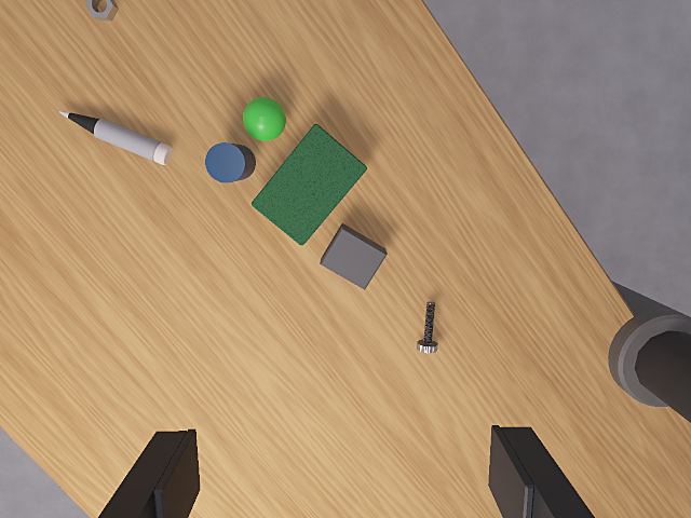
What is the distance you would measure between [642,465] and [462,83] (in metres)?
0.411

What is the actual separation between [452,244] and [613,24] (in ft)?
2.757

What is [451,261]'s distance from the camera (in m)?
0.446

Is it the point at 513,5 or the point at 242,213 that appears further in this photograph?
the point at 513,5

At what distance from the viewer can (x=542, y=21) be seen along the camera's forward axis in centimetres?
98.9

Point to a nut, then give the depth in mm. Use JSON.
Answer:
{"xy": [106, 13], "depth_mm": 395}

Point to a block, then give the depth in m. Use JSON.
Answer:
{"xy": [353, 256], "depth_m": 0.416}

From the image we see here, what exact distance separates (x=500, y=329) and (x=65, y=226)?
1.335ft

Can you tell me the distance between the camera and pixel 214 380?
0.470 m

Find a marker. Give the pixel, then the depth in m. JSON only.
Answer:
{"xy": [123, 137], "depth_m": 0.407}

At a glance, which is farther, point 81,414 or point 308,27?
point 81,414

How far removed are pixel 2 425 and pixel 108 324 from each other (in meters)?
0.153

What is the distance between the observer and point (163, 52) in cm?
41.0

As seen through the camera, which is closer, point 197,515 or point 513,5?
point 197,515

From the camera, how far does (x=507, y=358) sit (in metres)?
0.465

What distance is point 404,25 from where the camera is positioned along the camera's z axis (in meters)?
0.406

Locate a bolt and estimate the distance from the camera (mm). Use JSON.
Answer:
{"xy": [429, 323], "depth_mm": 444}

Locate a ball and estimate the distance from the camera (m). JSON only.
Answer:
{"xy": [263, 119], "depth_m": 0.387}

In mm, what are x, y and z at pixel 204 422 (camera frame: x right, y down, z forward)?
(-137, 159, 478)

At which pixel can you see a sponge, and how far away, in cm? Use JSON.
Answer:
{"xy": [309, 185], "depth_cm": 40.1}

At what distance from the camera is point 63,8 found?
403 mm

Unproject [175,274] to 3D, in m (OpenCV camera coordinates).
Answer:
(-0.155, 0.014, 0.449)

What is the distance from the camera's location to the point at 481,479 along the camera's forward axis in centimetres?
49.1
